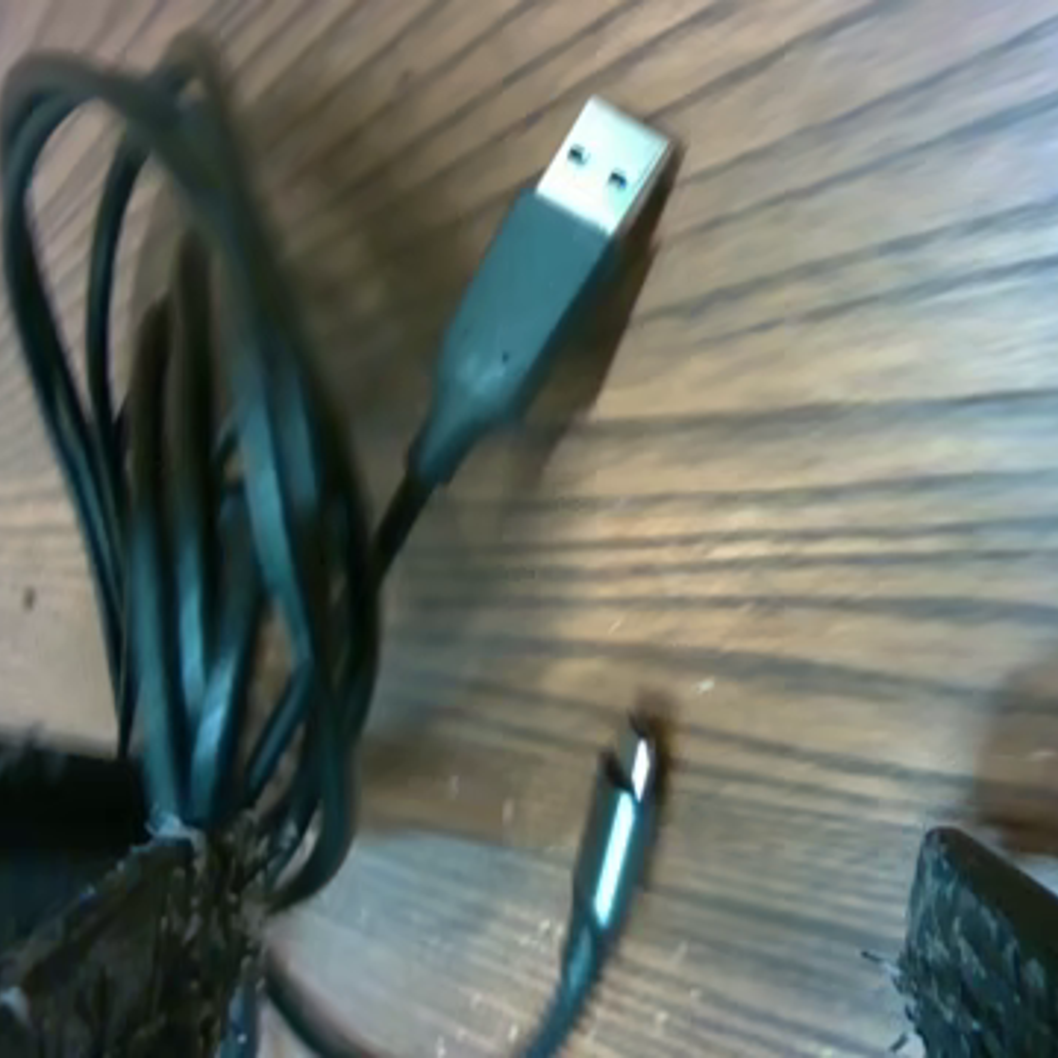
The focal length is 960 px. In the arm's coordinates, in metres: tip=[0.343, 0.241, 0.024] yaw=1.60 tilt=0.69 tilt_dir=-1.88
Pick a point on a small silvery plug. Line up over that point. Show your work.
Small silvery plug: at (612, 824)
Spot straight below the gripper: (757, 753)
Gap right in the image ~ -0.023 m
Gap up in the image ~ -0.017 m
Image right, in the arm's axes = (cos(yaw), sin(yaw)) = (cos(1.60), sin(1.60)) = (-0.029, 1.000)
Image up, in the arm's axes = (-sin(yaw), cos(yaw)) = (-1.000, -0.029)
Move = gap right * image right + gap up * image up = -0.023 * (-0.029, 1.000) + (-0.017) * (-1.000, -0.029) = (0.018, -0.023) m
Target = tip + move = (0.343, 0.241) + (0.018, -0.023) = (0.361, 0.218) m
Length of the move = sqrt(0.018**2 + (-0.023)**2) = 0.029 m
Lined up to begin with (within 0.02 m)? 0.029 >= 0.02, so no
